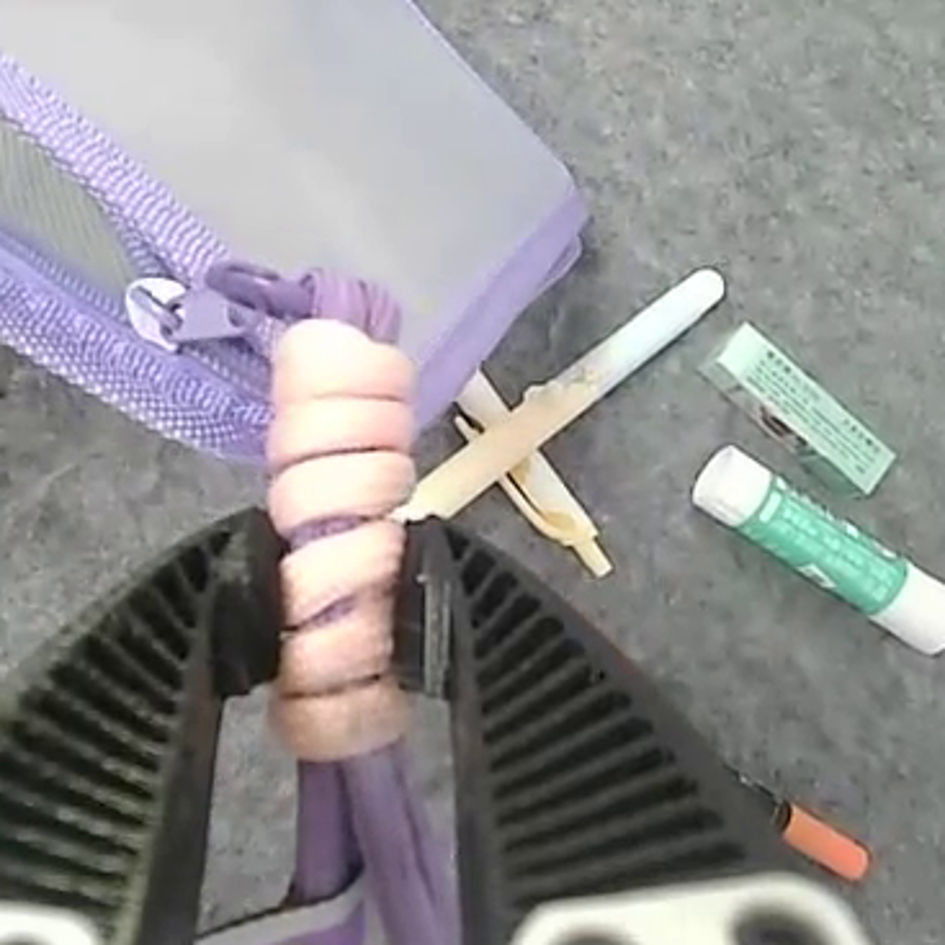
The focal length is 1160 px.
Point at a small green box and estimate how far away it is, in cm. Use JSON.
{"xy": [802, 410], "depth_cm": 33.7}
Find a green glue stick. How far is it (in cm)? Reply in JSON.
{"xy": [832, 552], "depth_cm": 32.3}
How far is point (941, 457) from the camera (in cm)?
36.1
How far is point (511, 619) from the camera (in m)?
0.110
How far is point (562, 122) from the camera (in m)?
0.363
